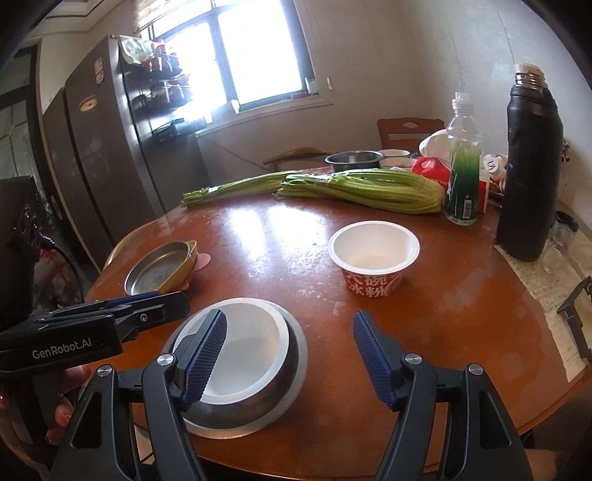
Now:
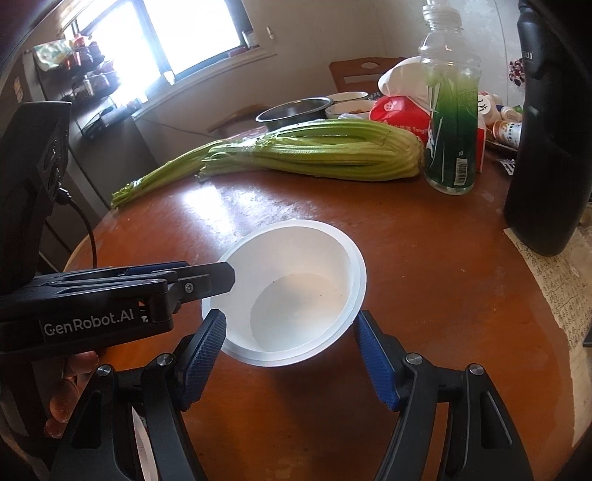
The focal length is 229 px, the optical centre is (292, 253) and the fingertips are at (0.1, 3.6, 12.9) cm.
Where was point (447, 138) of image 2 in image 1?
[459, 186]
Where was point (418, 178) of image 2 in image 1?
[440, 213]
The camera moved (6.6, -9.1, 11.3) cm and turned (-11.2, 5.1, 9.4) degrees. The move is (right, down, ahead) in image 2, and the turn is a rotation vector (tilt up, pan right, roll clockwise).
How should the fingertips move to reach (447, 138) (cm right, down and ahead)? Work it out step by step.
Same point in image 1: (459, 186)
Lens distortion: too large to triangulate
Estimated depth ≈ 17.6 cm
Right of the camera ≈ 16.3 cm
Down from the camera ≈ -12.1 cm
From the fingertips = (right, down, depth) - fingertips = (16.3, -12.1, 17.6) - (0.1, 3.6, 12.9) = (16.2, -15.7, 4.7) cm
Would closing now pinch that exact spot? no
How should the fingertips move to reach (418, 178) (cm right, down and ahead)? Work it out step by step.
Same point in image 1: (440, 213)
Lens distortion: large, but it has little effect on this depth
Corrected for the turn = (440, 213) rotated by (11.2, -5.1, -9.4) degrees = (409, 145)
Parallax in y = 145 - 178 = -33 px
Pixels from centre = 145 - 253 = -108 px
Depth = (focal length * move down - pixels from centre * move ahead) / parallax = (229 * (-9.1) - (-108) * 11.3) / (-33) = (-2083.9 - (-1220.4)) / (-33) = -863.5 / (-33) = 26.2 cm
Right of the camera ≈ 17.0 cm
Down from the camera ≈ -10.1 cm
From the fingertips = (right, down, depth) - fingertips = (17.0, -10.1, 26.2) - (0.1, 3.6, 12.9) = (16.9, -13.7, 13.3) cm
Would closing now pinch that exact spot? no
